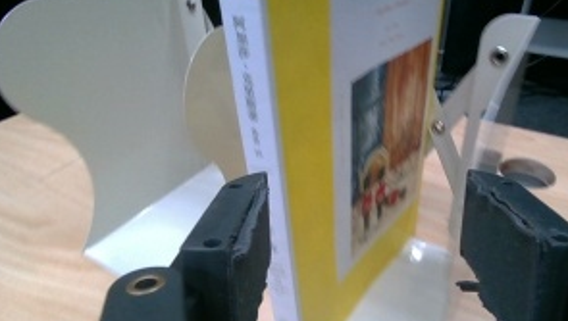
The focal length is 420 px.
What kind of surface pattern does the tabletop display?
A light wood grain.

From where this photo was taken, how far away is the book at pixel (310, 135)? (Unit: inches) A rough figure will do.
7in

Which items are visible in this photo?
A book, a pale expandable bookend or book stand, a wooden tabletop and two dark gripper fingers are visible.

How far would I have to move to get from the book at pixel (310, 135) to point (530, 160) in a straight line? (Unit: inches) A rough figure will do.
12in

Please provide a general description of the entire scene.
A yellow and white book with an illustrated cover stands upright in a pale stand on a light wooden table. Two dark gripper fingers extend into view on either side of the book. The background behind the table is mostly dark.

